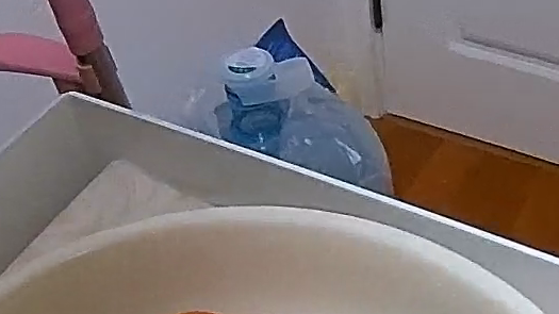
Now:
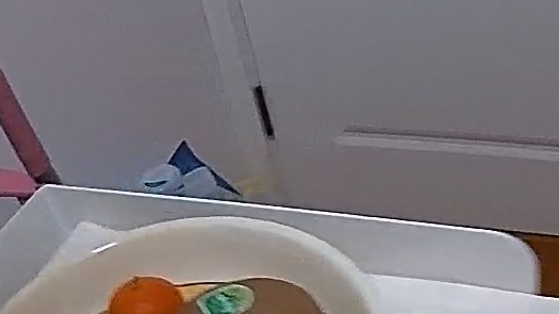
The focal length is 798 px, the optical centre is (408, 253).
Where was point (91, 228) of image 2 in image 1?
[134, 176]
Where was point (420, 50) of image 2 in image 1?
out of view
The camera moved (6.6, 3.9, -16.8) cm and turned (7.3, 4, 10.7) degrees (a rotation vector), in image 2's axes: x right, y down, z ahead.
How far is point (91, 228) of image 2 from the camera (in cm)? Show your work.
Same point in image 1: (134, 176)
Lens distortion: too large to triangulate
Estimated depth ≈ 41.6 cm
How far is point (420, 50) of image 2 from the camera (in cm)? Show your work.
Same point in image 1: out of view, so can't triangulate
Estimated depth ≈ 130.3 cm
